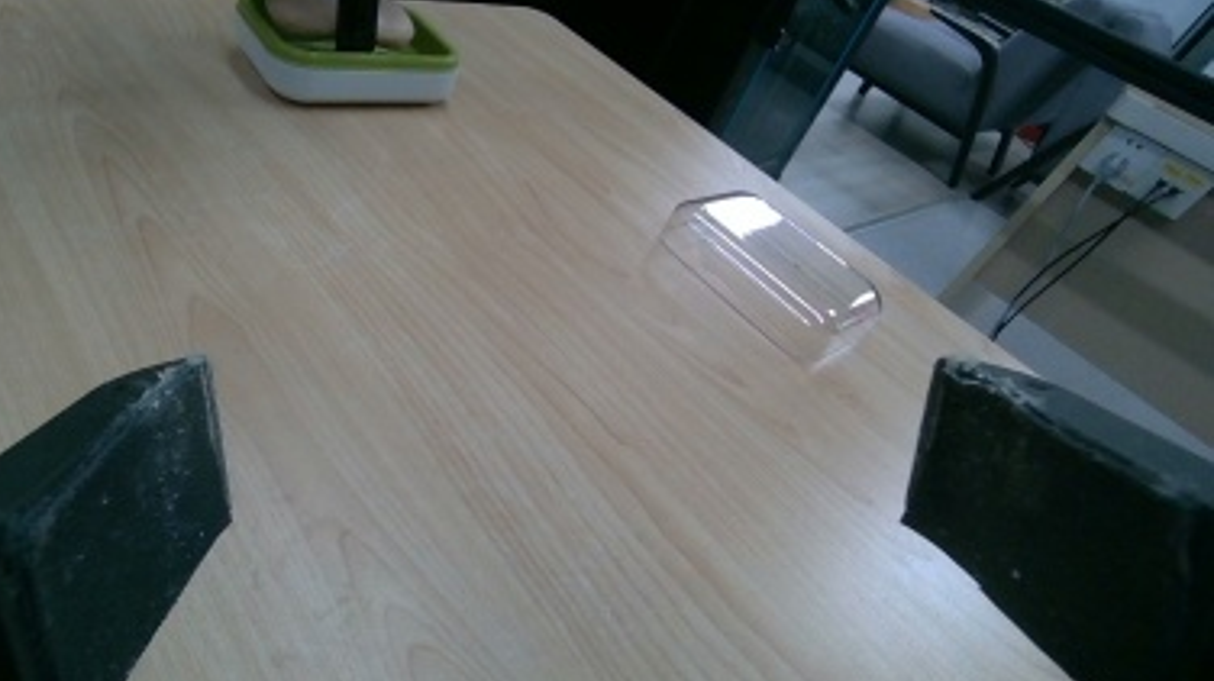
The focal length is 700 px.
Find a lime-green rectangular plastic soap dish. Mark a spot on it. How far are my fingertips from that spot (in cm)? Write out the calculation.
Where the fingertips would meet: at (583, 398), depth ≈ 11.2 cm
Lime-green rectangular plastic soap dish: at (314, 75), depth ≈ 42.4 cm
Forward = object depth − fingertip depth = 42.4 − 11.2 = 31.2 cm
Right of the fingertips ≈ -13.8 cm
Down from the fingertips ≈ -17.8 cm
Total distance = √(forward² + right² + down²) = √(31.2² + (-13.8)² + (-17.8)²) = 38.5 cm
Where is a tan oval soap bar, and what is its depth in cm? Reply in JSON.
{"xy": [314, 17], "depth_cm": 44.0}
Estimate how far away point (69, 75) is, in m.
0.387
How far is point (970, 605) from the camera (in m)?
0.300
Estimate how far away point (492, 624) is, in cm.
23.0
